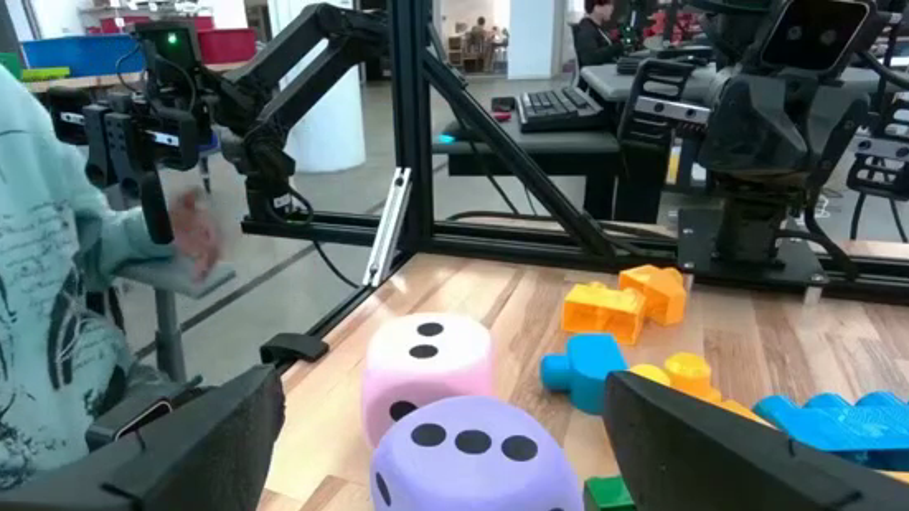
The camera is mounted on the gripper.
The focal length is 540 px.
(1) If the purple die at (475, 485) is tapped gently on its right side as the camera sees it, so it shifts a bit, are the chunky blue plastic block at (866, 431) and the purple die at (475, 485) closer together or further apart afterwards?
Solution: Further apart.
(2) Turn this picture upside down. Is the purple die at (475, 485) then on the left or right of the chunky blue plastic block at (866, 431)?
Solution: Right.
